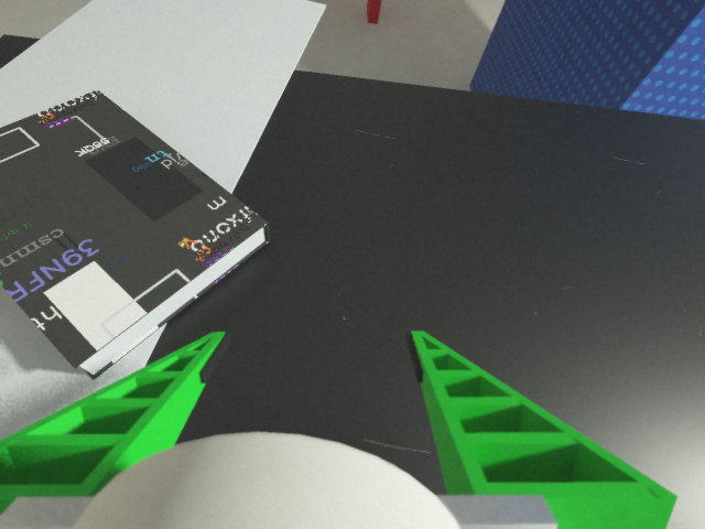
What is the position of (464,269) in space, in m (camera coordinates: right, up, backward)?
(0.080, -0.004, -0.263)

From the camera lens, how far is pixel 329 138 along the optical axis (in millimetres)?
319

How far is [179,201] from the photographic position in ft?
0.765

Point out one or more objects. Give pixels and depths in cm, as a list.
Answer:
- book [110,228]: 21.6 cm

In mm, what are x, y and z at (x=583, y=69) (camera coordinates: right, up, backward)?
(598, 504, -958)

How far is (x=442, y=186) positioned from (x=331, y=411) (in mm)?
198

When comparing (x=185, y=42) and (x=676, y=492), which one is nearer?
(x=676, y=492)

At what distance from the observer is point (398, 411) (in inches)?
8.04

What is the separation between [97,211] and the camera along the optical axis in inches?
8.71

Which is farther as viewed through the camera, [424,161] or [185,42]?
[185,42]

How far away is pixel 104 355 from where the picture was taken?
0.188 metres

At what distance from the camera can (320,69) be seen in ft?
5.240

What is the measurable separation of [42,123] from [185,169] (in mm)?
105

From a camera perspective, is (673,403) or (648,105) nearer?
(673,403)

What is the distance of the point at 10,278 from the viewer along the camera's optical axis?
192 mm

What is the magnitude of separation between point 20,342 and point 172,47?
297 millimetres

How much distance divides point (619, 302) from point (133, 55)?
18.02 inches

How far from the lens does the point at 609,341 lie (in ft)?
0.809
